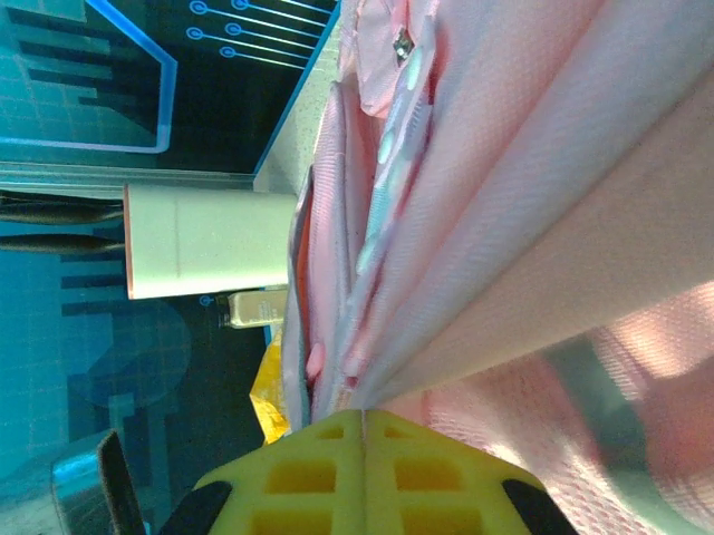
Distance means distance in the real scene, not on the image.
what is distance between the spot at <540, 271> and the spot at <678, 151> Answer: 0.027 m
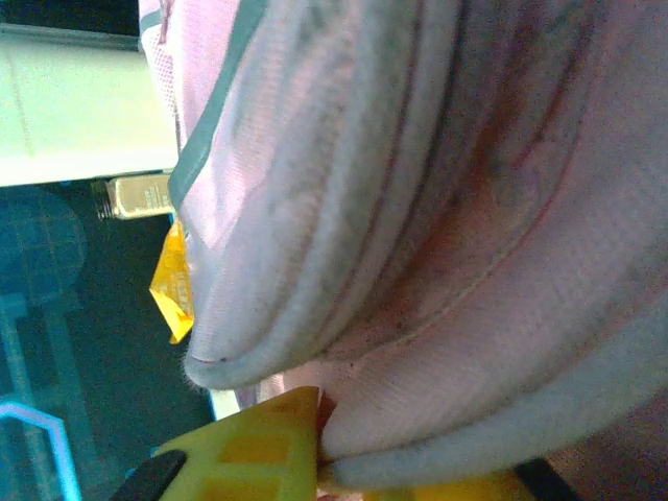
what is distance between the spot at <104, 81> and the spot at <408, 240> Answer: 0.439 m
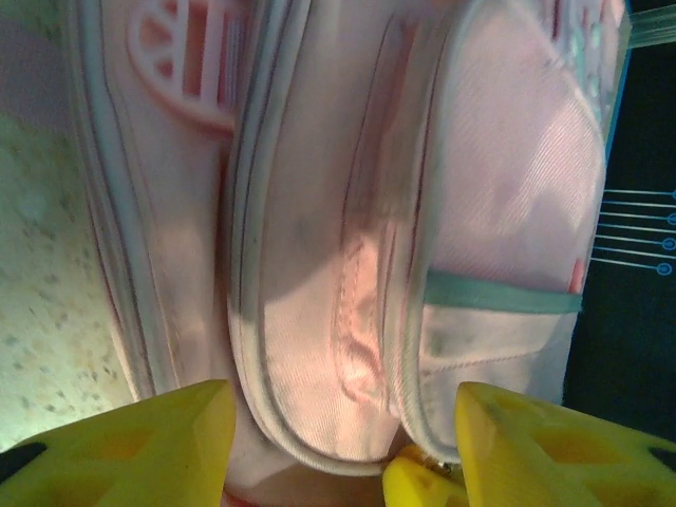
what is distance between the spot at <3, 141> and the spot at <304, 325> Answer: 0.100 m
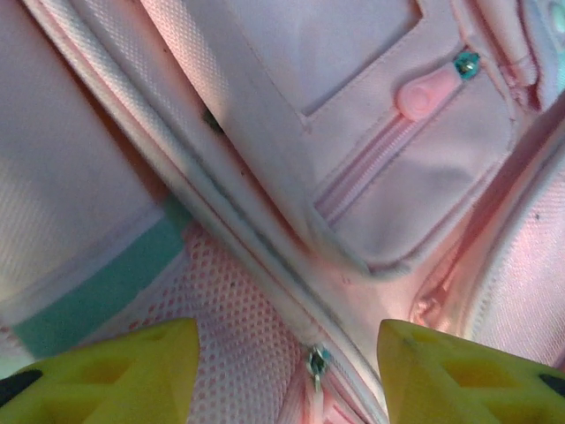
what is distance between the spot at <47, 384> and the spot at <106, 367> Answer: 0.012 m
